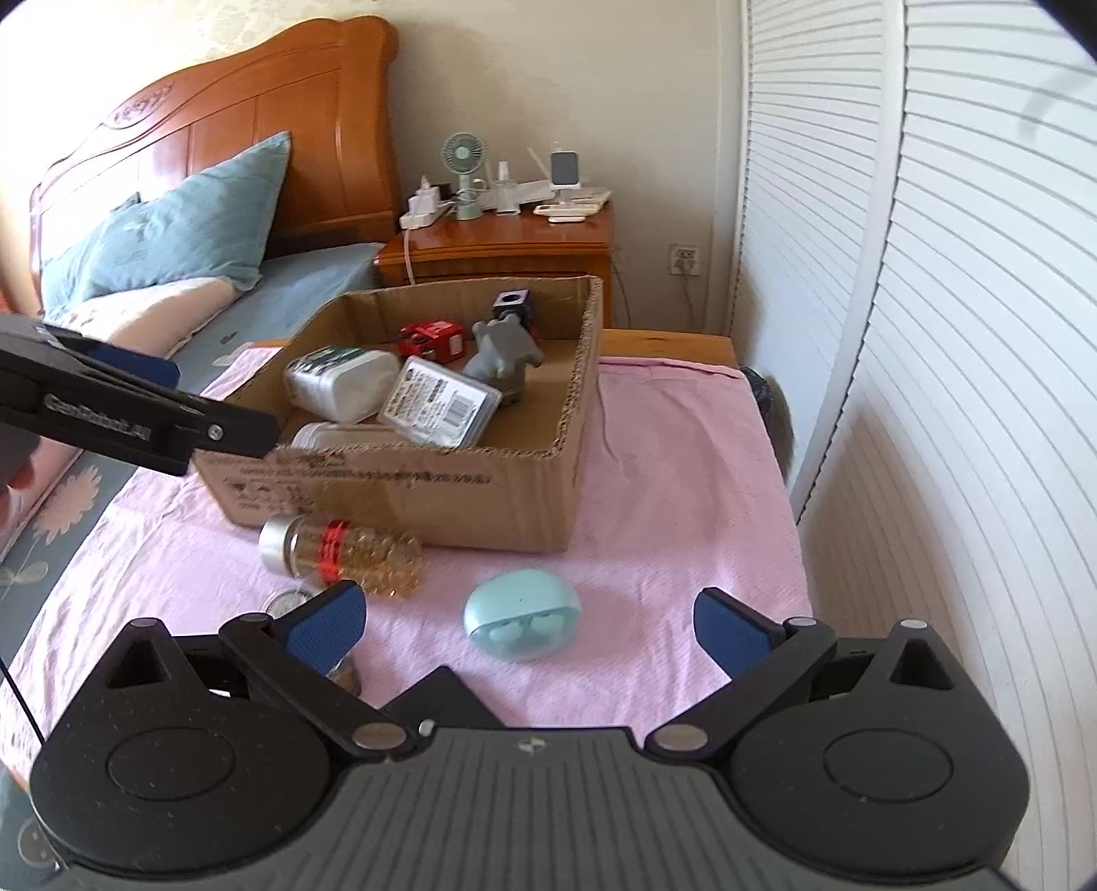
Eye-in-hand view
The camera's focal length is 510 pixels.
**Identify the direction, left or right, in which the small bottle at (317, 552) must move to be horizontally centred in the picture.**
right

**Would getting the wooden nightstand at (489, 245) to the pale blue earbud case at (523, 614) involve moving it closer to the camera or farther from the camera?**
closer

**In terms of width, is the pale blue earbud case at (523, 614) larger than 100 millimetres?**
no

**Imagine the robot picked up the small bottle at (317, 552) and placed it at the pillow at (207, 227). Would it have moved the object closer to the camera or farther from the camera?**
farther

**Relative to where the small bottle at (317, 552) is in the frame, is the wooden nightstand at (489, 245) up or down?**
up

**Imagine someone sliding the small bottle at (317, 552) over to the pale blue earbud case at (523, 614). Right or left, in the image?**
right

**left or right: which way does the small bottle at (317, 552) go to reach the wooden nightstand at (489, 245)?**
right

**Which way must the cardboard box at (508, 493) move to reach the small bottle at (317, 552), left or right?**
left

